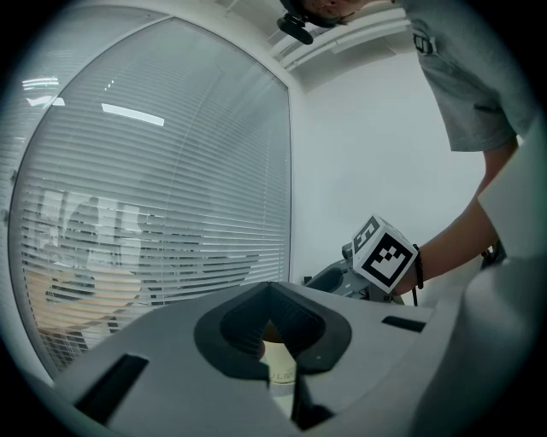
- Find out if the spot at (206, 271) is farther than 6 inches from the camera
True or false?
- true
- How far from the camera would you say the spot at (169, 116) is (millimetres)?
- It's roughly 290 millimetres from the lens.
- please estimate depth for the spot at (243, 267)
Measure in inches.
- Somewhere near 18.5 inches.
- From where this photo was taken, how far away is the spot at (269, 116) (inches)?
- Maybe 26.5 inches.
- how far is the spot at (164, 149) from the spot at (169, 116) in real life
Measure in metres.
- Around 0.136 metres, point to point.
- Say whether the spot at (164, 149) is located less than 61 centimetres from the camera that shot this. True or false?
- true
